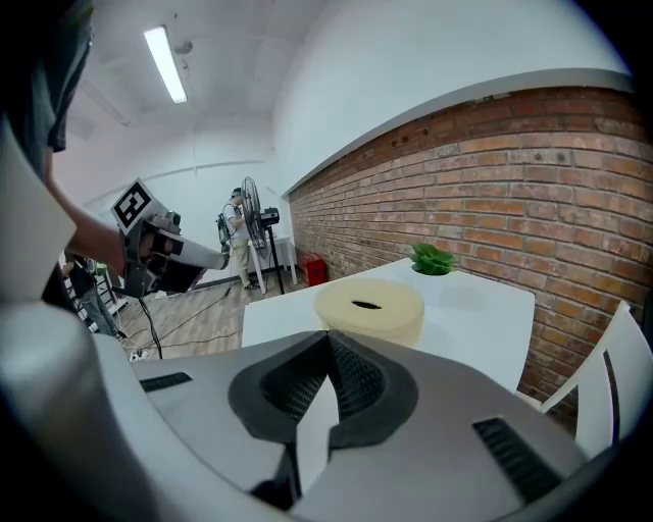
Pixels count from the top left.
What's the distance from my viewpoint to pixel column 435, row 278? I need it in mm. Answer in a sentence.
The distance from the camera to pixel column 435, row 278 is 347 mm.

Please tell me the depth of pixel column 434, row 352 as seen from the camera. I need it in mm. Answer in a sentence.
The depth of pixel column 434, row 352 is 240 mm.

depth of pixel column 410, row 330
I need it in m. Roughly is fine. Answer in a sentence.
Along the camera's viewing axis, pixel column 410, row 330 is 0.23 m out.

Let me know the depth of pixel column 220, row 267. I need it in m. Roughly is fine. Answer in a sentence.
The distance between the lens and pixel column 220, row 267 is 0.20 m.

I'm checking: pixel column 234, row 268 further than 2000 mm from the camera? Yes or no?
yes

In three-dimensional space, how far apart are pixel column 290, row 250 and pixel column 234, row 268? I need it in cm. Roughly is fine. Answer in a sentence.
In the real scene, pixel column 290, row 250 and pixel column 234, row 268 are separated by 133 cm, point to point.

